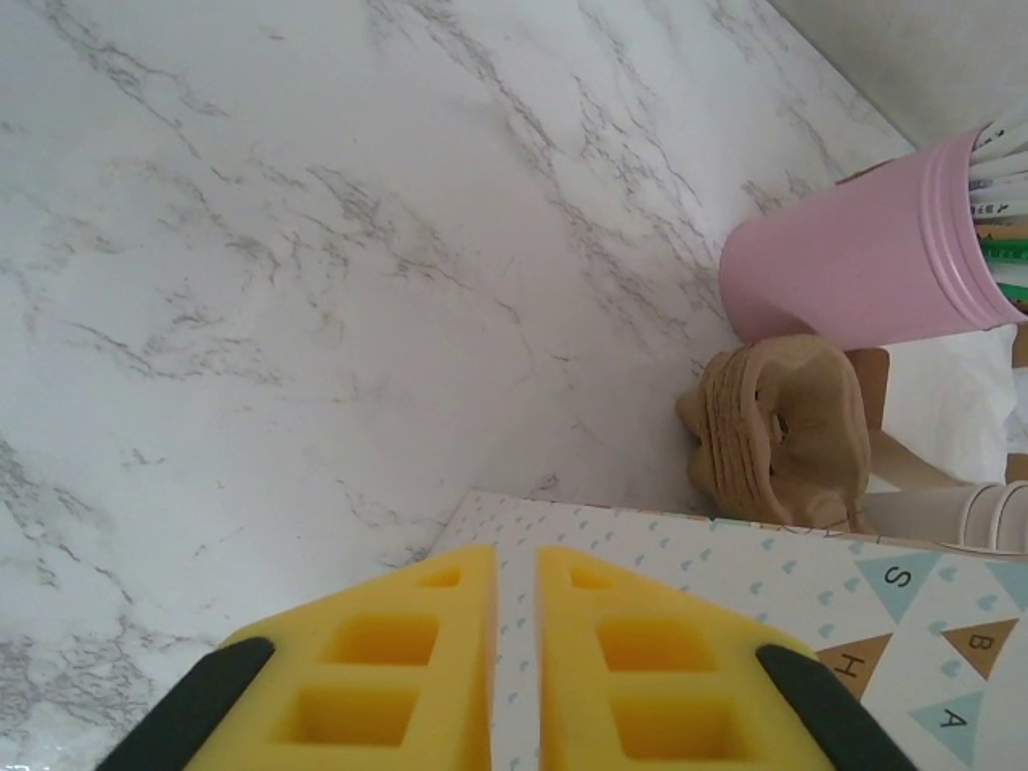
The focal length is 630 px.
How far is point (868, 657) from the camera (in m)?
0.123
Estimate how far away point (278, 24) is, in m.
0.304
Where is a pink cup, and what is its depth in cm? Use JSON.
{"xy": [869, 264], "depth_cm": 34.3}
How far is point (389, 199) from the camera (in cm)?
32.2
